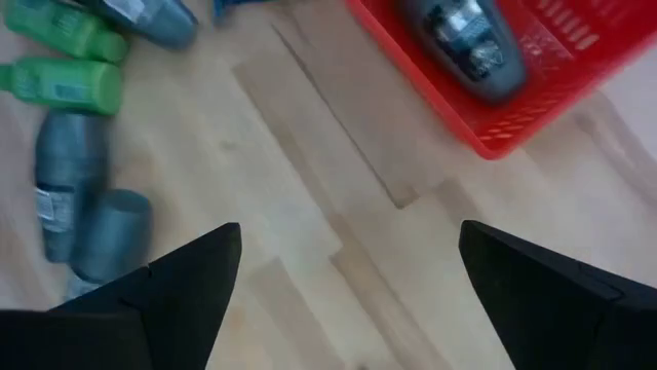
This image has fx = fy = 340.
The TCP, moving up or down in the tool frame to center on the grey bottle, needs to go 2.6 inches up.
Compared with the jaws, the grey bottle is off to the right.
